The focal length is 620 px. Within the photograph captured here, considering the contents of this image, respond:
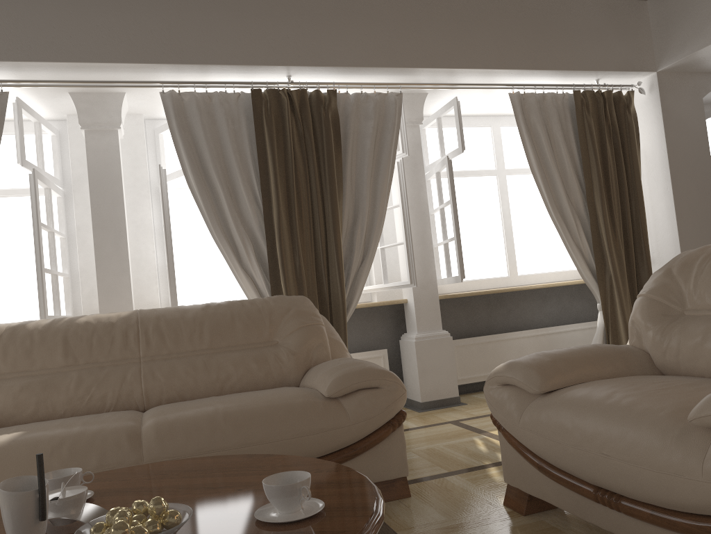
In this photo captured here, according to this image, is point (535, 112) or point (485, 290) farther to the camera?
point (485, 290)

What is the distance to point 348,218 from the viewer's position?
4.01 m

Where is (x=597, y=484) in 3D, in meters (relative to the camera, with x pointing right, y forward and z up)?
(0.70, 1.78, -0.63)

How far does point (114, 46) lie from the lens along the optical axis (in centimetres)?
349

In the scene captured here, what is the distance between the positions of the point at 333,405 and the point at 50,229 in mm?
2384

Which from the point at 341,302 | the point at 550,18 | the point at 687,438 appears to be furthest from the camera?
the point at 550,18

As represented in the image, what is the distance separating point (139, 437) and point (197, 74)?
2351mm

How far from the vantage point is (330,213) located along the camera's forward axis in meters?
3.87

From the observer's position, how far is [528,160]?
446cm

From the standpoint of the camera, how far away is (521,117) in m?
4.44

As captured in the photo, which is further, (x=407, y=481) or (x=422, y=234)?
(x=422, y=234)

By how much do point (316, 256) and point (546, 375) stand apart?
2043 mm

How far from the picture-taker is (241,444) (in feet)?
7.61

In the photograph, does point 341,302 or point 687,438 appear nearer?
point 687,438

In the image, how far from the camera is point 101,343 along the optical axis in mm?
2804

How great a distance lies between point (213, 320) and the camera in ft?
9.81

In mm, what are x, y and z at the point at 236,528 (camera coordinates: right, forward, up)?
(-244, 1259, -533)

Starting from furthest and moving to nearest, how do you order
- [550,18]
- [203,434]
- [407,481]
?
[550,18] → [407,481] → [203,434]

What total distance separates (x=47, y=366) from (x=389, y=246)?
2.47 metres

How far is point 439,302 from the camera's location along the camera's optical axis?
16.2ft

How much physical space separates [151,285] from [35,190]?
101 centimetres

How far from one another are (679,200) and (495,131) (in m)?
1.57

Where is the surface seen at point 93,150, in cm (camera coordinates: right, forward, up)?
(-166, 391, 74)
